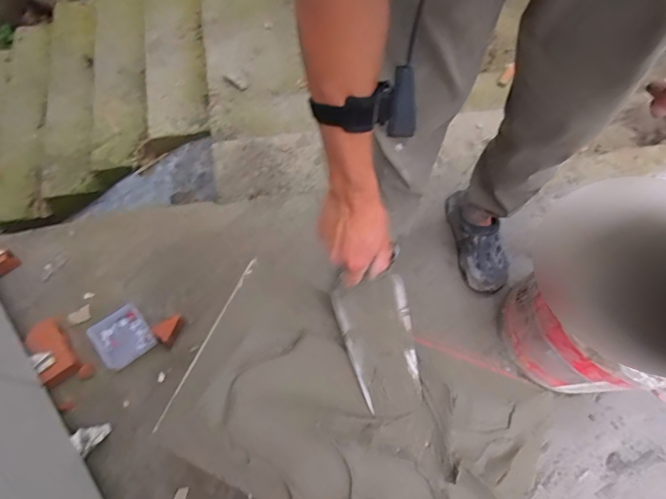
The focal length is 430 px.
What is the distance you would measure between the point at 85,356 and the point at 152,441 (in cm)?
24.4

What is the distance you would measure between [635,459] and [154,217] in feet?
4.121

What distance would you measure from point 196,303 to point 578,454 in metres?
0.909

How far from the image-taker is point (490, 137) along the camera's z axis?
1.421 m

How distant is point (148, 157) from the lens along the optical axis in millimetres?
1951

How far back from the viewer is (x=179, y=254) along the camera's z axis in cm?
103.6

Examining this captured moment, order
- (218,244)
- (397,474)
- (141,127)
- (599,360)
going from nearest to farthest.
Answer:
1. (397,474)
2. (599,360)
3. (218,244)
4. (141,127)

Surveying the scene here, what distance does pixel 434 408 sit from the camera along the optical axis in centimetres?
59.7

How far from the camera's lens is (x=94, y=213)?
205.7 centimetres

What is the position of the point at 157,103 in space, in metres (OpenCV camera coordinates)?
(-0.787, -0.654, 1.889)

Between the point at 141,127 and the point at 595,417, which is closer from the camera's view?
the point at 595,417

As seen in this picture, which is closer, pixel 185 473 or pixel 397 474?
pixel 397 474

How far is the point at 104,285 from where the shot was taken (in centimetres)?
102.4

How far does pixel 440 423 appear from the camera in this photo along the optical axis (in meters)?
0.591

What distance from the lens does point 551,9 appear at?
21.30 inches

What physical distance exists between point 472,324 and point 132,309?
2.606 feet

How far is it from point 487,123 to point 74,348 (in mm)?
1358

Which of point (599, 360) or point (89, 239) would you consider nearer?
point (599, 360)

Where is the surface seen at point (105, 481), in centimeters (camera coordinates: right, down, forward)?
(-46.0, 46.8, 84.6)

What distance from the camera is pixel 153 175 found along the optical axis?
1913mm

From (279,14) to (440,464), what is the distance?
196.4 cm

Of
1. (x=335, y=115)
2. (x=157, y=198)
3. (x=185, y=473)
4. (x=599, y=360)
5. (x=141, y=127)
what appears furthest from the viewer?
(x=141, y=127)

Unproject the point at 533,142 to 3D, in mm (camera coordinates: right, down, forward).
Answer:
(335, -179, 729)
